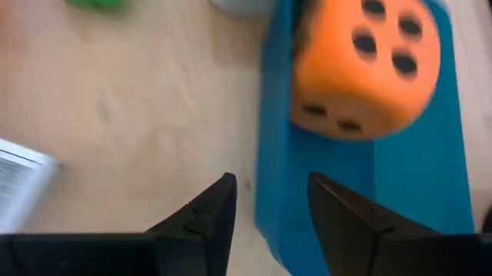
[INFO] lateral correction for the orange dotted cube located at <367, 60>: right
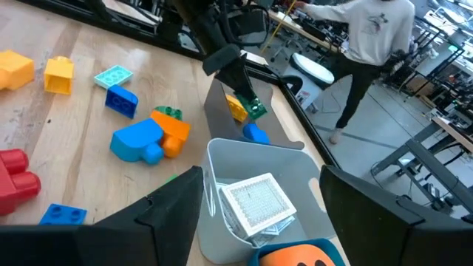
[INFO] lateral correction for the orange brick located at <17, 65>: left
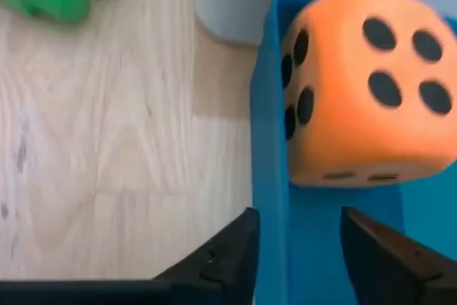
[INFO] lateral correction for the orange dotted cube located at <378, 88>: right
